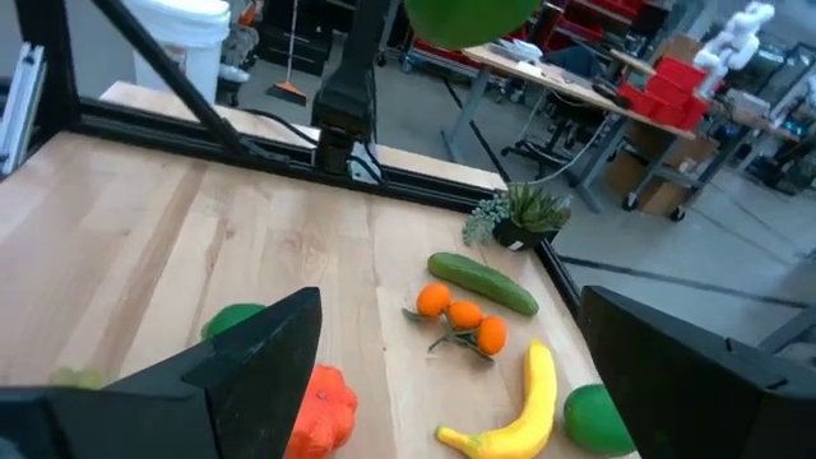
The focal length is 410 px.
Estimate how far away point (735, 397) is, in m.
0.061
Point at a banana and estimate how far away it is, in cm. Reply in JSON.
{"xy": [517, 441], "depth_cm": 37.7}
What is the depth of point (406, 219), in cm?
65.1
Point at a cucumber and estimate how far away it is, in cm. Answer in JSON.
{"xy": [451, 267], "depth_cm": 55.3}
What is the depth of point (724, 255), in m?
3.308
